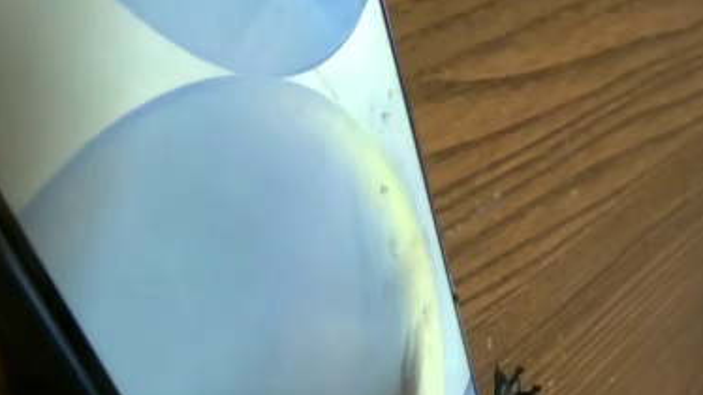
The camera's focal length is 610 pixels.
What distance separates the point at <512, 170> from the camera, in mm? 146 mm
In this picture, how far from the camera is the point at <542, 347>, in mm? 168 mm
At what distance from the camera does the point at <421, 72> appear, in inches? 4.8 in
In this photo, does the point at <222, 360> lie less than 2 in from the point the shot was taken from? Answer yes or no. no
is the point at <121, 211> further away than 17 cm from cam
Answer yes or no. no
